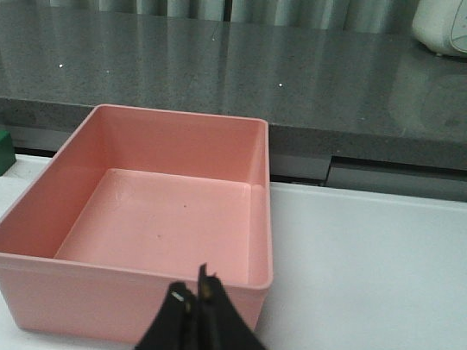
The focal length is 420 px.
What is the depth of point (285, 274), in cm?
47.9
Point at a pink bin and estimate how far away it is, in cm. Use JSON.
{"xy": [131, 279], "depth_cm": 33.4}
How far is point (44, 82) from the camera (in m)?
0.681
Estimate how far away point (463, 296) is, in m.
0.462
